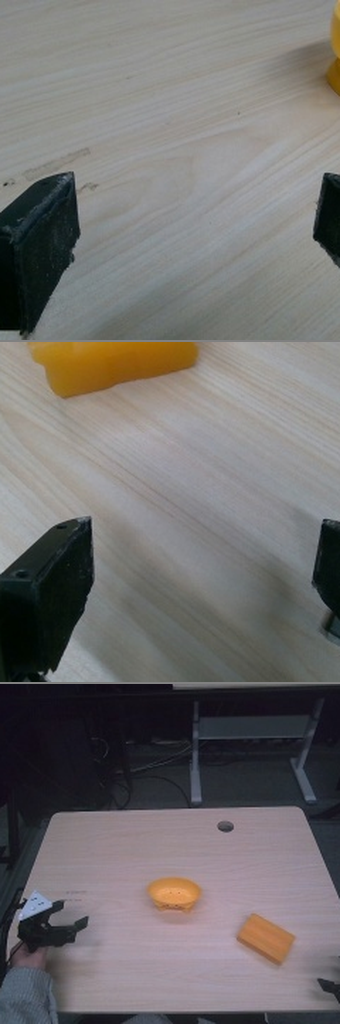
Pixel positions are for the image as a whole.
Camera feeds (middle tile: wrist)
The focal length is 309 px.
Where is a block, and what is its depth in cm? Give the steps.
Location: (111, 364)
Opposite edges: (44, 369), (182, 369)
Apparent span = 182 − 44 = 138 px
Actual span ≈ 6.4 cm
Distance = focal length × actual span / apparent span = 309 × 6.4 / 138 = 14.3 cm
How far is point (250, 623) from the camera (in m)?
0.122
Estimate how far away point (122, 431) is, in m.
0.145
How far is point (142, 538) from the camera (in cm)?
13.2
